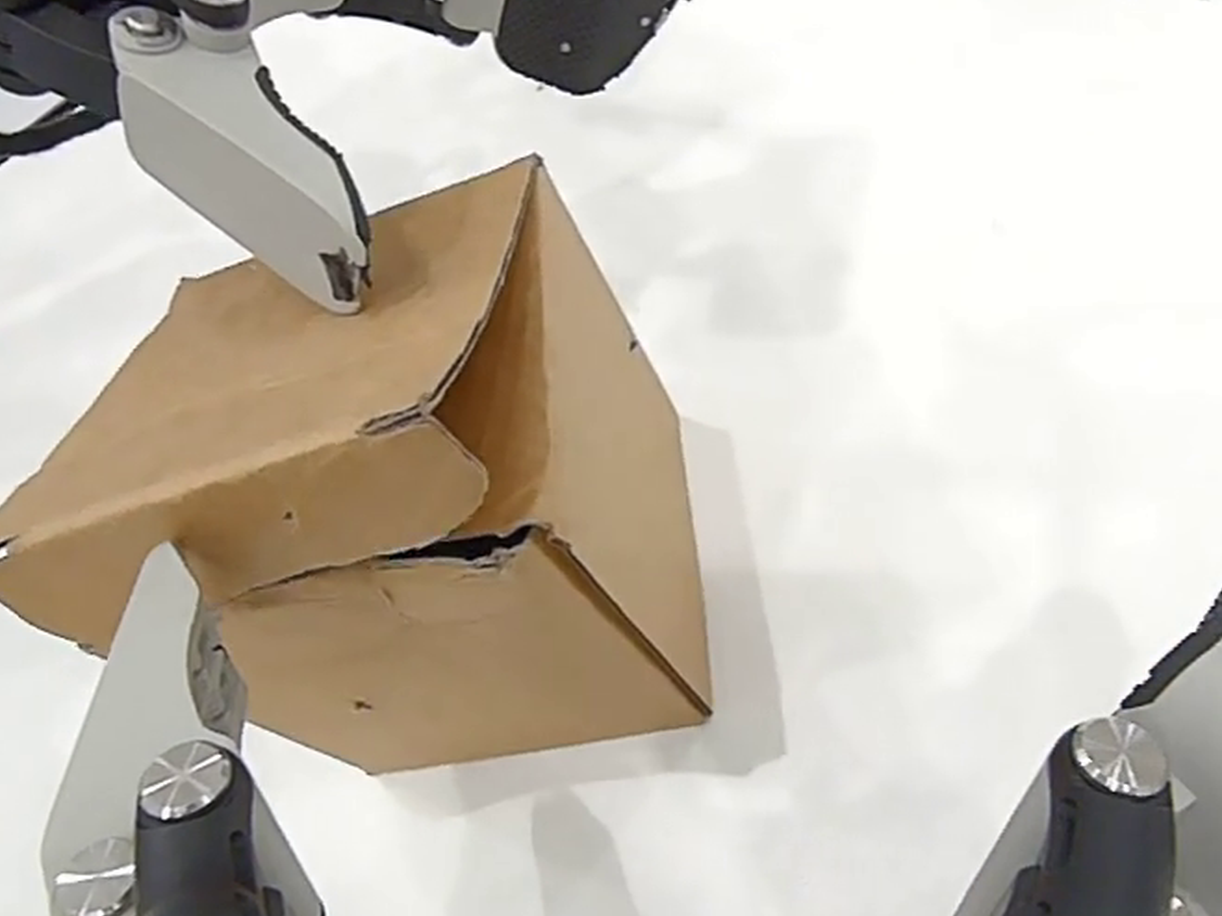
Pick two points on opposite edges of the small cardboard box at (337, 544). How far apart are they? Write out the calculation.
Physical size ≈ 10.7 cm
Endpoints: (237, 265), (418, 766)
Size in pixels = √((418 − 237)² + (766 − 265)²) = 533 px
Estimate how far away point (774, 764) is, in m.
0.17
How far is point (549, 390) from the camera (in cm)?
13.5
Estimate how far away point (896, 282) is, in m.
0.22
